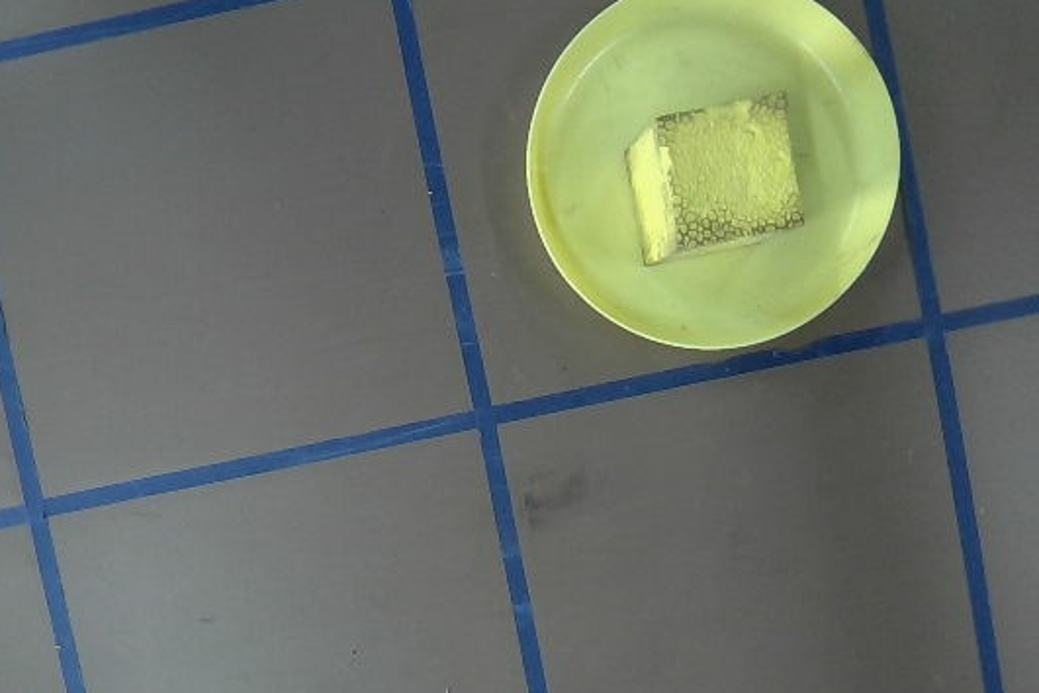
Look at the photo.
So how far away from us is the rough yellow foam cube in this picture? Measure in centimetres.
~40.2 centimeters

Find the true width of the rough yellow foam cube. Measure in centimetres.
~7.4 centimeters

